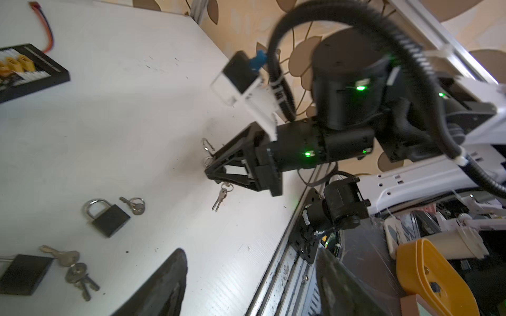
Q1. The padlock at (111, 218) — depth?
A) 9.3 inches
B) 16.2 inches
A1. A

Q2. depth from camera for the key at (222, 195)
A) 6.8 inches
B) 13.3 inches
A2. B

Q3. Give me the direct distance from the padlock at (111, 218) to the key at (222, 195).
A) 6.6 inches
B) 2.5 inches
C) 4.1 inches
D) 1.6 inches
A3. A

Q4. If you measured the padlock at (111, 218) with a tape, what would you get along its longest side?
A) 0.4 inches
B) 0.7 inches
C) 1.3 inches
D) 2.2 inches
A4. D

